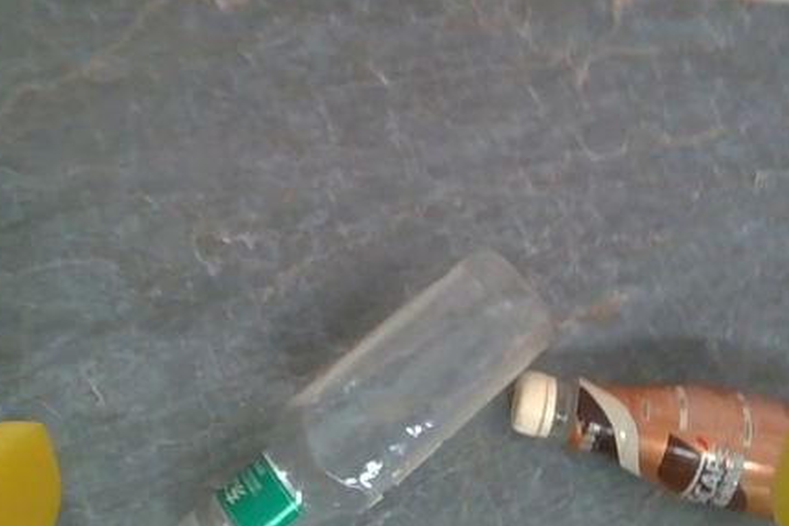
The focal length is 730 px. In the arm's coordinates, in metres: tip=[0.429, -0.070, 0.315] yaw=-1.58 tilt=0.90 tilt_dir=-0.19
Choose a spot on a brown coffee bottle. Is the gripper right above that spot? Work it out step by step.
Brown coffee bottle: pixel (681, 442)
Going straight down, the gripper lands at: (303, 501)
Offset right in the picture ≈ 0.183 m
Offset up in the picture ≈ 0.025 m
Picture right, in the arm's axes = (cos(yaw), sin(yaw)) = (cos(-1.58), sin(-1.58)) = (-0.009, -1.000)
Picture up, in the arm's axes = (-sin(yaw), cos(yaw)) = (1.000, -0.009)
Move = offset right × picture right + offset up × picture up = 0.183 × (-0.009, -1.000) + 0.025 × (1.000, -0.009) = (0.023, -0.183) m
Goal = tip + move = (0.429, -0.070) + (0.023, -0.183) = (0.452, -0.253) m
Length of the move = √(0.023² + (-0.183)²) = 0.184 m
Lined up (within 0.02 m)? 0.184 ≥ 0.02, so no
